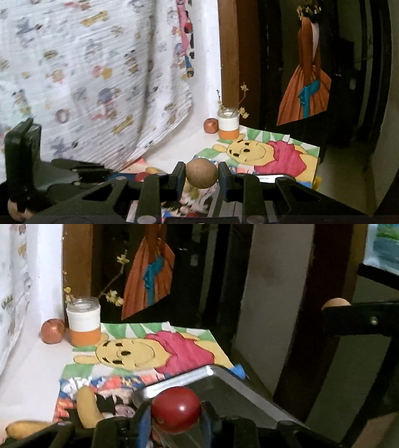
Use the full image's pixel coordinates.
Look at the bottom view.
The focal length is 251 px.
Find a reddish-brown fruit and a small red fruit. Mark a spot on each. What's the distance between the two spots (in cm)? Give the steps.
Reddish-brown fruit: at (53, 331), depth ≈ 56.8 cm
Small red fruit: at (176, 410), depth ≈ 14.1 cm
Gap in the image plane ≈ 31.1 cm
Depth gap = 56.8 − 14.1 = 42.7 cm
Distance = √(gap in the image plane² + depth gap²) = √(31.1² + 42.7²) = 52.8 cm
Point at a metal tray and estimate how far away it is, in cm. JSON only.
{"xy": [227, 393], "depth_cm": 46.4}
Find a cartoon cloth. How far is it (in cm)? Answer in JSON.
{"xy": [139, 349], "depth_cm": 60.9}
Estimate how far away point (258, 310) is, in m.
1.57
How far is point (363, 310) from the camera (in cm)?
13.9
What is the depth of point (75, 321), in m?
0.56
